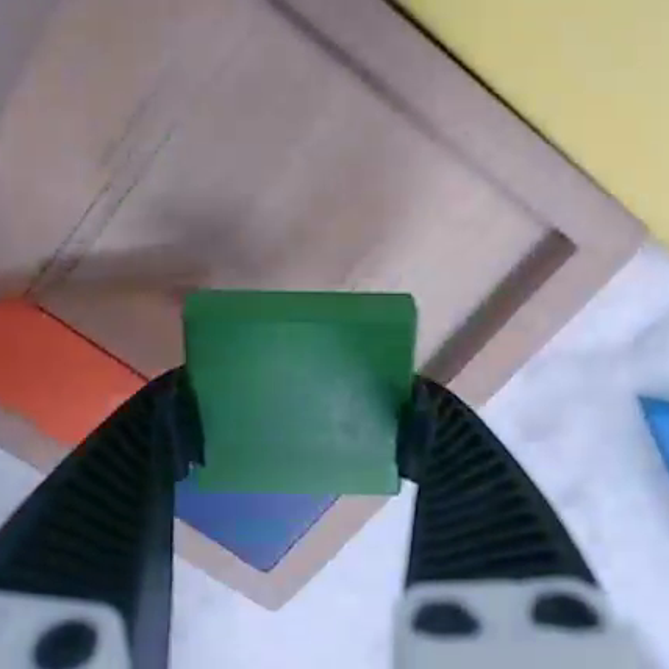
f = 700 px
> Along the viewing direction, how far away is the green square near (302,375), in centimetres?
It's about 11.9 centimetres away.
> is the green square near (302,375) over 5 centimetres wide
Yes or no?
no
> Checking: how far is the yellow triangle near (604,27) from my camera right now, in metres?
Somewhere near 0.119 metres.
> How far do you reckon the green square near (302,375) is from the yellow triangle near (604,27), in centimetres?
The distance is about 7.8 centimetres.
